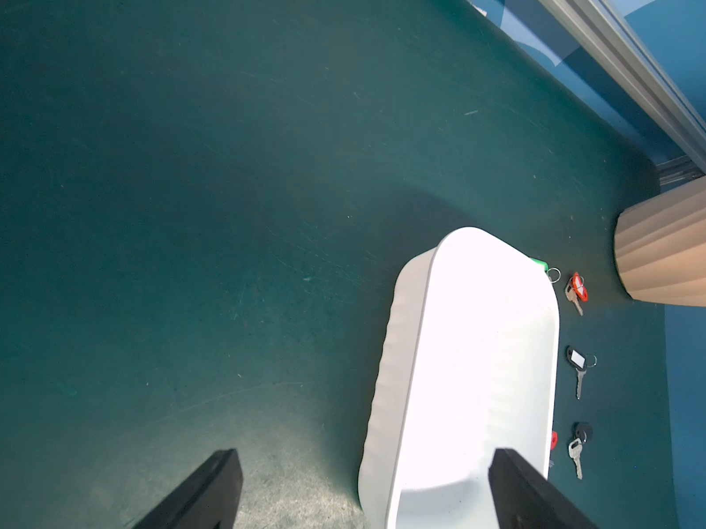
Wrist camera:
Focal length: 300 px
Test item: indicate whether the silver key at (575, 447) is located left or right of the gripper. right
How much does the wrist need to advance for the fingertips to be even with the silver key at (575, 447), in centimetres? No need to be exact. 19 centimetres
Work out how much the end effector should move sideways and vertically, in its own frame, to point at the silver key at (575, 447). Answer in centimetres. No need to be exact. right 27 centimetres and down 27 centimetres
